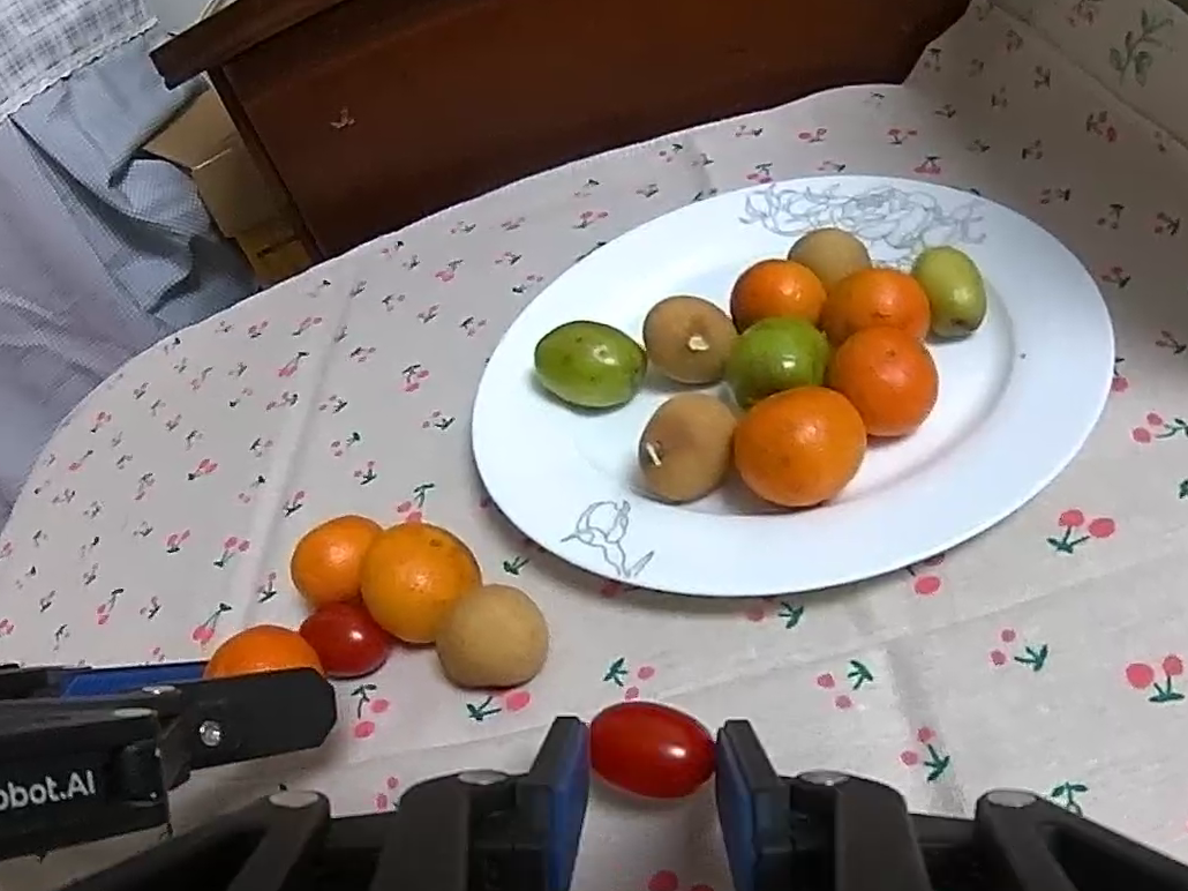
### Sweeping the green fruit at (585, 362) farther from the orange at (796, 441): fingers go on which side of the green fruit at (585, 362), right or left, in the camera view?
right

### If this photo were rotated 180 degrees, which would then sit nearer the bottom edge, the tomato at (643, 748) or the orange at (796, 441)?
the orange

### In the camera's view, should the gripper head left or right to get from the green fruit at (585, 362) to the orange at (796, 441)?
right

### Suppose a person claims the tomato at (643, 748) is farther from the lens than the green fruit at (585, 362). Is that person wrong or right?
wrong

